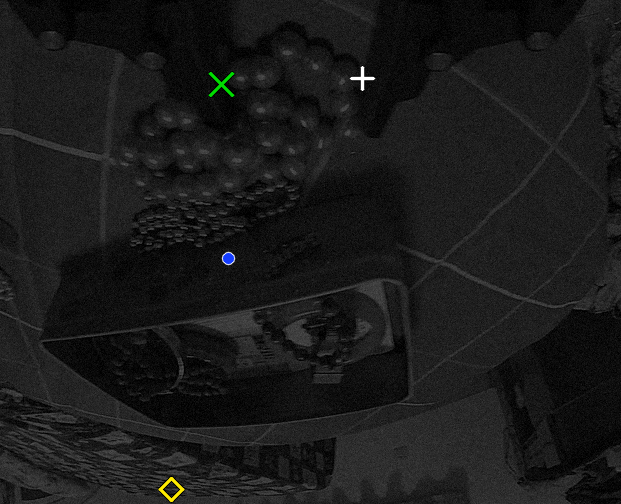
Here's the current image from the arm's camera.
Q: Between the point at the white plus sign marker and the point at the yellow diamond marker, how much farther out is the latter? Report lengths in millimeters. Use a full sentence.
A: Measured from the camera, the point at the yellow diamond marker sits behind the point at the white plus sign marker by 1076 millimetres.
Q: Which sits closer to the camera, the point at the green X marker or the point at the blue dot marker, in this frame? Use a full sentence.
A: Of the two, the point at the green X marker and the point at the blue dot marker, the one nearest the camera is the point at the green X marker.
